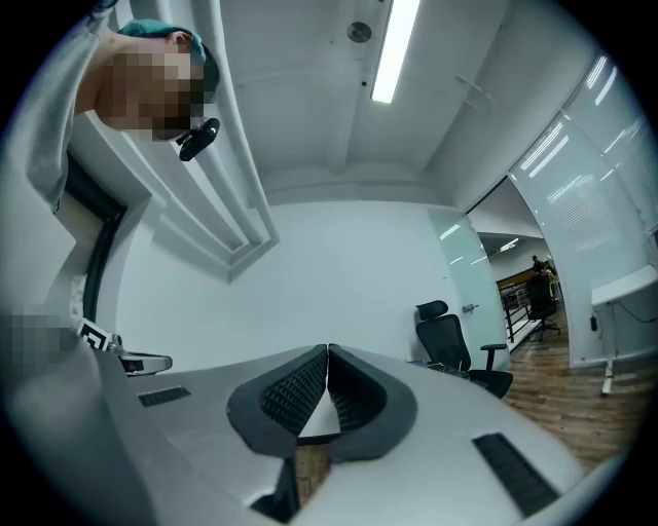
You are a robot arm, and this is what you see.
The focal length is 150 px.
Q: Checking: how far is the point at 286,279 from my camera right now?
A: Around 1.43 metres.
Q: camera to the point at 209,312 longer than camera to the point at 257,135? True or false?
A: False.
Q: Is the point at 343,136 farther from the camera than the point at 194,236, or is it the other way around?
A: The point at 343,136.
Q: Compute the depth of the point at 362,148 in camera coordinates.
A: Around 2.04 metres.
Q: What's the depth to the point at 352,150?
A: Around 2.06 metres.
